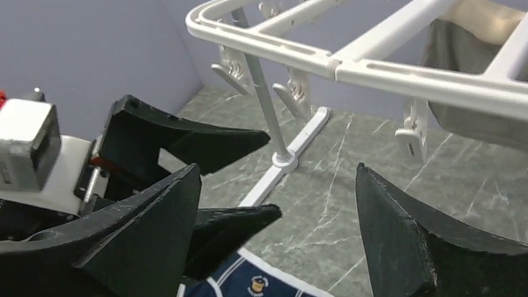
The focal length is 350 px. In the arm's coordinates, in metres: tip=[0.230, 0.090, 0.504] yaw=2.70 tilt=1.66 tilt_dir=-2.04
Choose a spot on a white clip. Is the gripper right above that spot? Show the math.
White clip: at (294, 95)
Spot straight below the gripper: below the picture
Offset right in the picture ≈ -0.005 m
Offset up in the picture ≈ 0.113 m
Picture right, in the arm's axes = (cos(yaw), sin(yaw)) = (cos(2.70), sin(2.70)) = (-0.904, 0.427)
Picture up, in the arm's axes = (-sin(yaw), cos(yaw)) = (-0.427, -0.904)
Move = offset right * picture right + offset up * picture up = -0.005 * (-0.904, 0.427) + 0.113 * (-0.427, -0.904) = (-0.044, -0.104) m
New position = tip + move = (0.230, 0.090) + (-0.044, -0.104) = (0.186, -0.014) m
Distance to move = sqrt((-0.044)^2 + (-0.104)^2) = 0.113 m
Lined up (within 0.02 m)? 0.113 >= 0.02, so no
